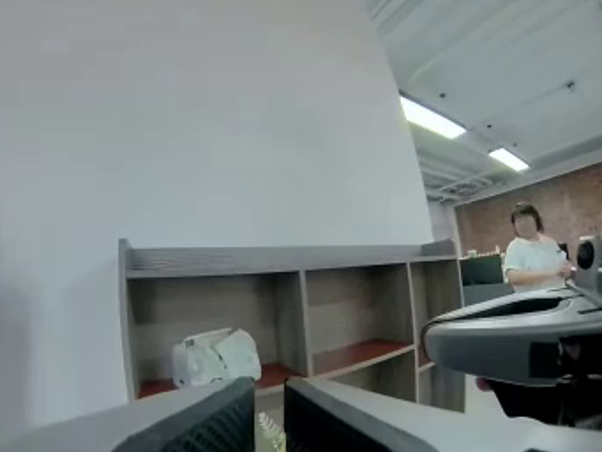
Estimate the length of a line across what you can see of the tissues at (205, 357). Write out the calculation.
Real span ≈ 15.4 cm
Opposite edges: (171, 362), (257, 352)
Span in pixels = √((257 − 171)² + (362 − 352)²) = 87 px
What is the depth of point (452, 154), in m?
3.45
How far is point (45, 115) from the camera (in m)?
0.45
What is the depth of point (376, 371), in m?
0.68
